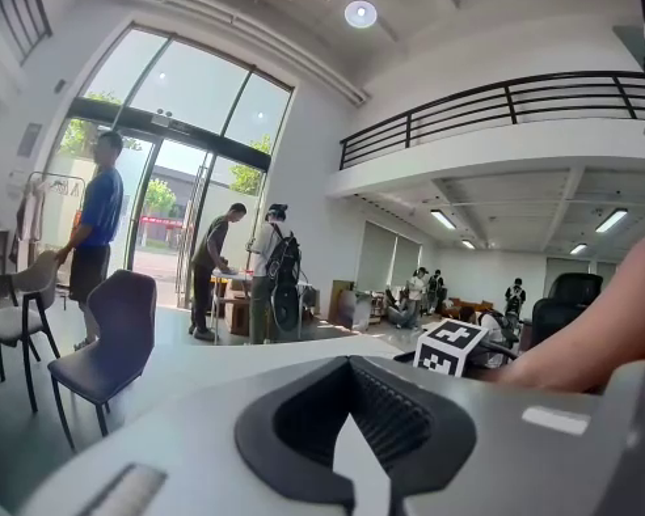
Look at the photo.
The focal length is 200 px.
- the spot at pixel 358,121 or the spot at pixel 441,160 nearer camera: spot at pixel 441,160
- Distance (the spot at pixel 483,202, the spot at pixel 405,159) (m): 1.89
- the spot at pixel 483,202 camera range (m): 2.91
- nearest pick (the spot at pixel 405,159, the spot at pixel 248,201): spot at pixel 405,159
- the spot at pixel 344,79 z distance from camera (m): 3.32
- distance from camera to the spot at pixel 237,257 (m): 3.26
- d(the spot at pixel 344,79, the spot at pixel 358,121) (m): 0.96
